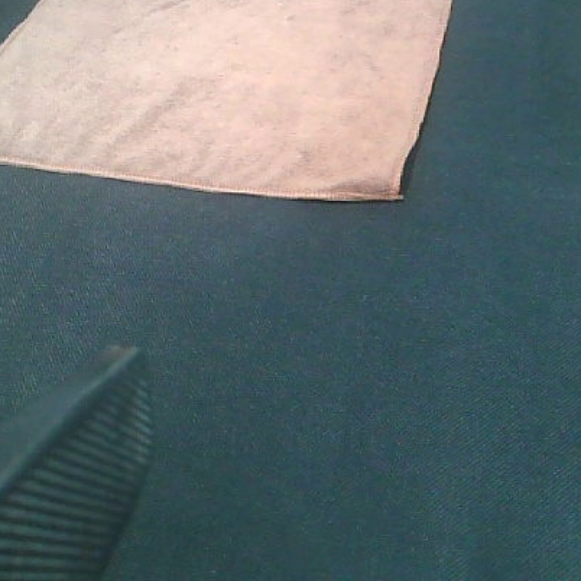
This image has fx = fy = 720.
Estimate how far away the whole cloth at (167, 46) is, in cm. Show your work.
Physical size ≈ 33.5 cm
Edge pixels: (11, 33), (437, 70)
Size in pixels = √((437 - 11)² + (70 - 33)²) = 428 px
Distance = focal length × physical size / size in pixels = 720 × 33.5 / 428 = 56.4 cm
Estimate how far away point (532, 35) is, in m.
0.570
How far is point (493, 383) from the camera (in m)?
0.385
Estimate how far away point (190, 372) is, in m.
0.390
